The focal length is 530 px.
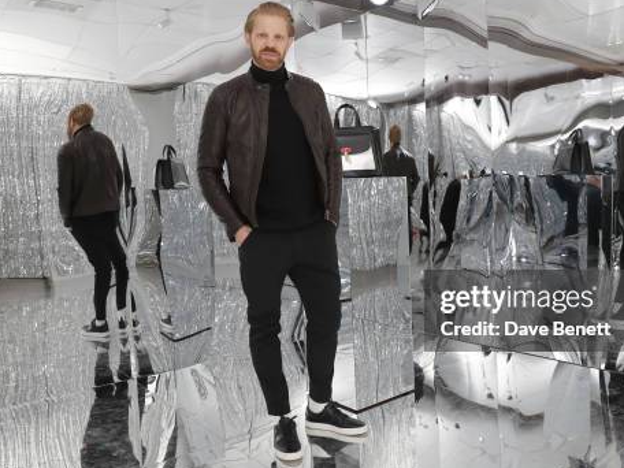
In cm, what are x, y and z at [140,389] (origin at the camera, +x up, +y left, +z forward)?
(-66, 73, 234)

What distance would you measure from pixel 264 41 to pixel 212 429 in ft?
4.43

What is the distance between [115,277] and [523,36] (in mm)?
2174

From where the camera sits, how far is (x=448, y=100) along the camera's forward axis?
2.93m

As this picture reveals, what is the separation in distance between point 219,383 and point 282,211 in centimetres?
98

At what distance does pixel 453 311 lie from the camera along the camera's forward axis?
301 centimetres

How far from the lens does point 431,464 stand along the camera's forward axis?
156 centimetres

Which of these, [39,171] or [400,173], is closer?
[39,171]

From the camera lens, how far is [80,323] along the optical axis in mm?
2402

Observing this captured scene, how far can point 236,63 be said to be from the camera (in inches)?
94.5

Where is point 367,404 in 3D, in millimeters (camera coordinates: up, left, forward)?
(-632, -208, 1985)

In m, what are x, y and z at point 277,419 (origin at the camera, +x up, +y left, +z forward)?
(-0.66, 0.12, 1.93)

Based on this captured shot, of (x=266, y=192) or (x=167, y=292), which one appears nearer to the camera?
(x=266, y=192)

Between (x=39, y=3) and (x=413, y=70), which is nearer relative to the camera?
(x=39, y=3)

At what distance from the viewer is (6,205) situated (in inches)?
87.6

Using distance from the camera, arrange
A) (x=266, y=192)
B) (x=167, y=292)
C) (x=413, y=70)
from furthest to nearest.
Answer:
(x=413, y=70)
(x=167, y=292)
(x=266, y=192)

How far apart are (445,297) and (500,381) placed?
0.92 m

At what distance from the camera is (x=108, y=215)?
2.39m

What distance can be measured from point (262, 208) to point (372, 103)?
4.86 feet

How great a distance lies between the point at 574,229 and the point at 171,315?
1.88 m

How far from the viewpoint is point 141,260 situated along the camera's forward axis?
8.09 ft

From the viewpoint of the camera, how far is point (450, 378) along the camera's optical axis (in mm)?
2246

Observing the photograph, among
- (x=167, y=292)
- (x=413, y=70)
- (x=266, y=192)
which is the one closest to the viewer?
(x=266, y=192)
